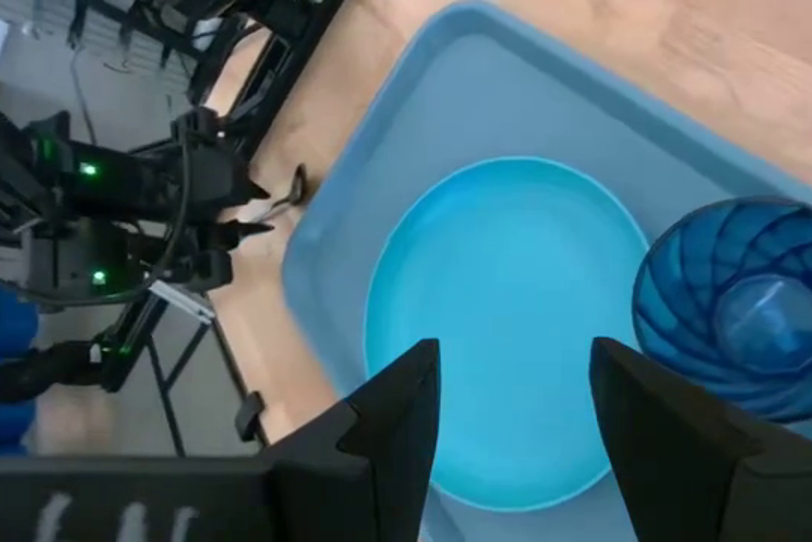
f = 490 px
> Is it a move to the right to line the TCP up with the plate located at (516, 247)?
yes
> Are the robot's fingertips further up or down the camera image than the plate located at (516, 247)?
down
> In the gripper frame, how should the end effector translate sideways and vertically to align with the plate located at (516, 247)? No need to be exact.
right 3 cm, down 6 cm
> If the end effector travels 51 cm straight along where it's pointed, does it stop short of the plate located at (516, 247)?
no
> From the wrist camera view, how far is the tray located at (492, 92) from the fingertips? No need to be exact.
about 35 cm
